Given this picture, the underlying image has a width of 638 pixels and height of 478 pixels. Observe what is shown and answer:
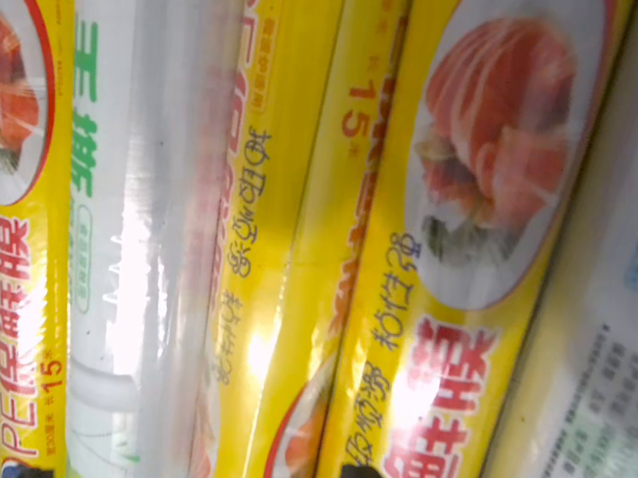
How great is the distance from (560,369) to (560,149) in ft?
0.14

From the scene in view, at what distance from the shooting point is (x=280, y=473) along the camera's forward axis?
0.15 m

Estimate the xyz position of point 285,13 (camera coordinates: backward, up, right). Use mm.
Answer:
(-116, 47, -8)

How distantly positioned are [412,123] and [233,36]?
4.4 cm

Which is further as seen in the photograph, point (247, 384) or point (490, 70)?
point (247, 384)

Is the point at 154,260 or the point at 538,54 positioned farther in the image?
the point at 154,260

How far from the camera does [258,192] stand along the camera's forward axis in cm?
12.9

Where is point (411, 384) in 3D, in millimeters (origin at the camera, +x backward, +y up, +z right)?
(-133, -31, 19)

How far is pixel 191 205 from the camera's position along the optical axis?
0.432 feet

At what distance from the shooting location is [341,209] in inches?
5.07

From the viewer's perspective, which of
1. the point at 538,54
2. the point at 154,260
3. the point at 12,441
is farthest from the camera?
the point at 12,441

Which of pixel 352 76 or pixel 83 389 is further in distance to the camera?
pixel 83 389

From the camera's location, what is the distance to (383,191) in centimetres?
12.8

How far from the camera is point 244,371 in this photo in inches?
5.67

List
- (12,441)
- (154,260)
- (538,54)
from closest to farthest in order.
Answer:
1. (538,54)
2. (154,260)
3. (12,441)

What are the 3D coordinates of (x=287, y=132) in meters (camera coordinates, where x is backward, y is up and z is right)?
(-0.123, 0.024, -0.008)

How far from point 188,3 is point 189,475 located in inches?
5.23

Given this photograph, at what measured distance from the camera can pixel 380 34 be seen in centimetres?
11.6

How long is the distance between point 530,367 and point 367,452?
1.67 inches

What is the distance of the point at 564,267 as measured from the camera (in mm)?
125

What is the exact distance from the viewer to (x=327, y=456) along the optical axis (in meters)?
0.16

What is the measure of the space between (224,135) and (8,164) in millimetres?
72

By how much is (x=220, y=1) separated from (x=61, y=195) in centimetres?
7.4
